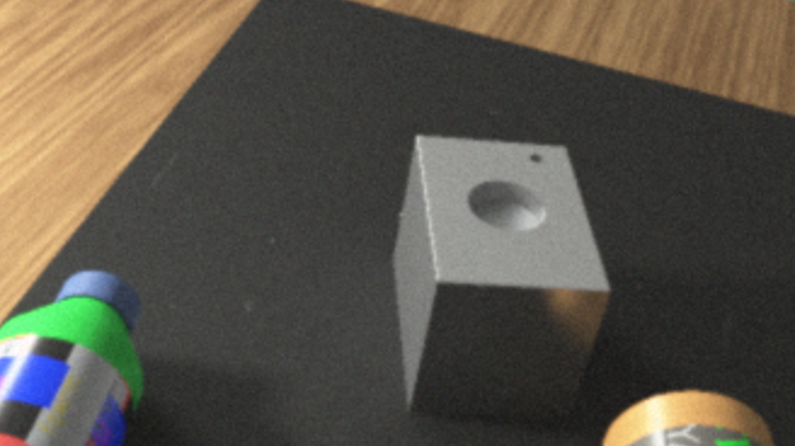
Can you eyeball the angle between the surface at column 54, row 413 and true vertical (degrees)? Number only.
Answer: 66
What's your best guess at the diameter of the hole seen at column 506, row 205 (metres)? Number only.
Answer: 0.03
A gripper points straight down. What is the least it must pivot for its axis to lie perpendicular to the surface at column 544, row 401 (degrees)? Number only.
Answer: 90
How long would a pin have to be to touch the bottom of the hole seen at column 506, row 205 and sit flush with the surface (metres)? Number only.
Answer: 0.01
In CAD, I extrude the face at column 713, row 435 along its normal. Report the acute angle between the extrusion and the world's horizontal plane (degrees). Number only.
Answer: 87
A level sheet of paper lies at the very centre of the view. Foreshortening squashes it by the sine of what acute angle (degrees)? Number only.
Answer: 39
